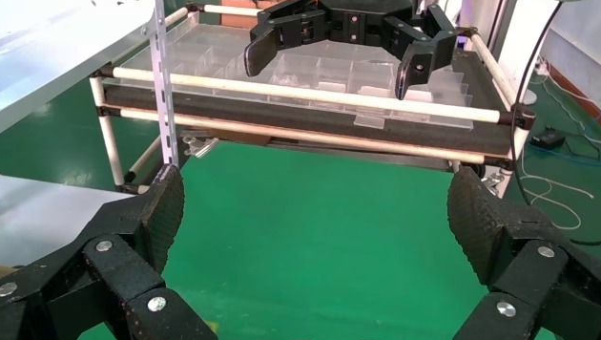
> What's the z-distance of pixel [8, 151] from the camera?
roughly 215.6 cm
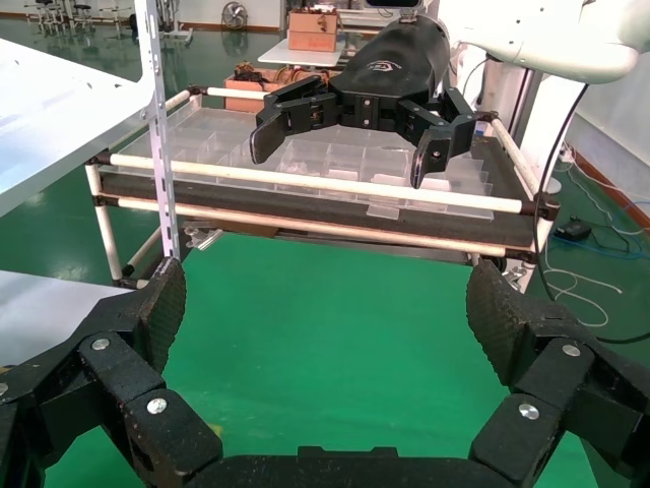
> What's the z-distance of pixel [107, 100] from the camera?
roughly 58.9 cm
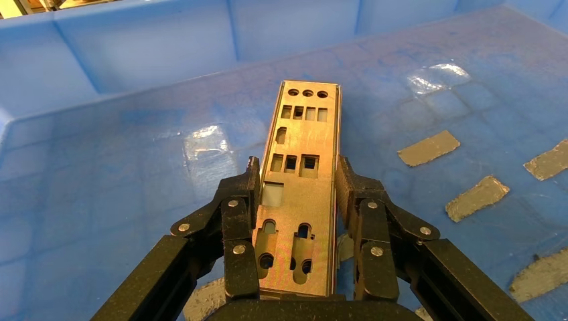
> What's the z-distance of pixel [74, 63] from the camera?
roughly 24.9 cm
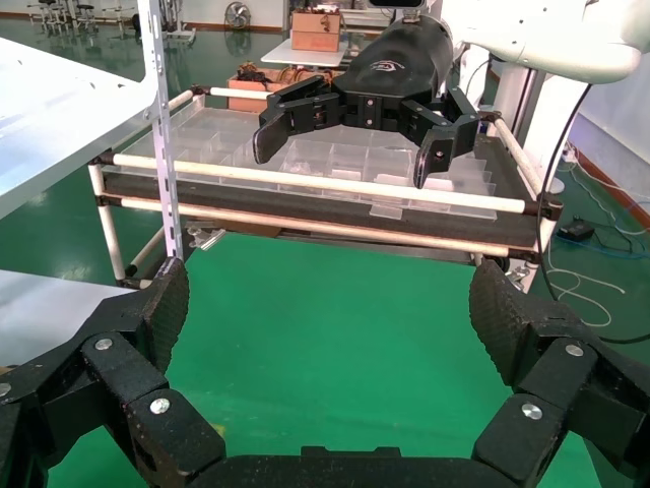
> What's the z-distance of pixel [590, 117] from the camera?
roughly 325.5 cm
